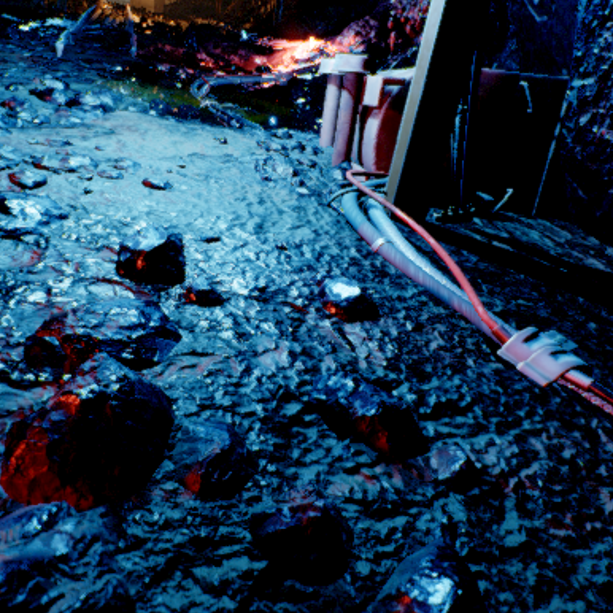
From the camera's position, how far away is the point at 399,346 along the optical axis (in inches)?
60.3

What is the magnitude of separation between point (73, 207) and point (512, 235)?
2270mm

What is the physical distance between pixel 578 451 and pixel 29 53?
5.76 m

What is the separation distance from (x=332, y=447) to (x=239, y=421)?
8.3 inches

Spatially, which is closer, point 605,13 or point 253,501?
point 253,501

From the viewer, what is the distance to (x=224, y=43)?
9319mm

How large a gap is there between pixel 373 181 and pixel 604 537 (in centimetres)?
202

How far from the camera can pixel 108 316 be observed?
121cm

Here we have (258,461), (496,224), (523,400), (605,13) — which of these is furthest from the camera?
(496,224)

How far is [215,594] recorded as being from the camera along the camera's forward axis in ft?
2.56

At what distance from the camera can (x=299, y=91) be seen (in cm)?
681

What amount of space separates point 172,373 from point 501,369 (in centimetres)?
98

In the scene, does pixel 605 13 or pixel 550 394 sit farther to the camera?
pixel 605 13

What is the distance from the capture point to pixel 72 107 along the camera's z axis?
3.35 m

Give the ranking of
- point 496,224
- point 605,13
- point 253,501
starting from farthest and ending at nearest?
point 496,224 → point 605,13 → point 253,501

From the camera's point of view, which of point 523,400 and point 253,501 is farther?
point 523,400

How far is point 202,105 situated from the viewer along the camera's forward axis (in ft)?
16.2

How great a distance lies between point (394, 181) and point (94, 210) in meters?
1.43

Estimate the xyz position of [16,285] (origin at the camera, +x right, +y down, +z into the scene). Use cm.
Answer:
(-79, -6, 131)

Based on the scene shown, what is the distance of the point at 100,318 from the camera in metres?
1.19

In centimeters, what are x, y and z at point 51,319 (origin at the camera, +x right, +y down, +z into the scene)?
(-61, 3, 116)

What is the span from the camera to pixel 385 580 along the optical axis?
89 cm

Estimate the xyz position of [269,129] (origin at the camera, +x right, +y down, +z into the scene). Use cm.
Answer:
(-35, -161, 446)
